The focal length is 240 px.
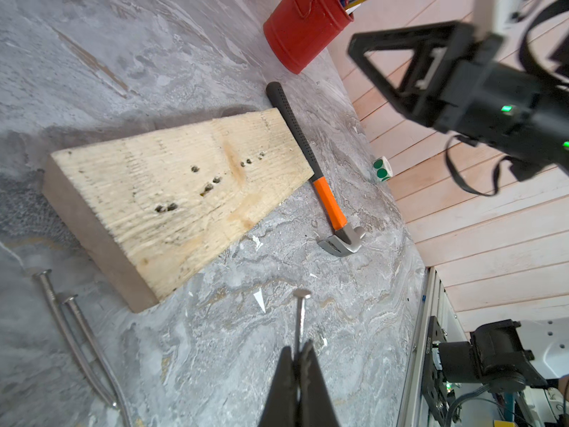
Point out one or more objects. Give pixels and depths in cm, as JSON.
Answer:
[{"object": "block", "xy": [139, 177], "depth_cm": 13.2}]

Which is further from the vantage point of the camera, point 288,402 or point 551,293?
point 551,293

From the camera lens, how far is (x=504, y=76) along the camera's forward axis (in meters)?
0.17

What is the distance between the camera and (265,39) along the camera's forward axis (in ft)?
1.27

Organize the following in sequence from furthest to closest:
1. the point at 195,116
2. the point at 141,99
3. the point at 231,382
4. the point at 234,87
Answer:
1. the point at 234,87
2. the point at 195,116
3. the point at 141,99
4. the point at 231,382

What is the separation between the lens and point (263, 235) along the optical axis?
23.7 centimetres

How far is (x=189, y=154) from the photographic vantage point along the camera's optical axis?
6.29 inches

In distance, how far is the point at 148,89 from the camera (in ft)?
0.67

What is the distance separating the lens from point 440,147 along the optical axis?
60.7 centimetres

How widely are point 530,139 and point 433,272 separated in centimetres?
56.1

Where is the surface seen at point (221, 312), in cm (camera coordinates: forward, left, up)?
(17.9, 4.6, -6.9)

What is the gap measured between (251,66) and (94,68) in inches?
7.86

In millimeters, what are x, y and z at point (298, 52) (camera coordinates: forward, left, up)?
(386, -23, 241)

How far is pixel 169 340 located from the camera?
15.0 centimetres

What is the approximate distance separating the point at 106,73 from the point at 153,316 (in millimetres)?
165

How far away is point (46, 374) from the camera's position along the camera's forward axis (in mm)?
112

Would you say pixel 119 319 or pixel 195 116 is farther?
pixel 195 116

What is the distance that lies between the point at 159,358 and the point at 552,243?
80.2cm
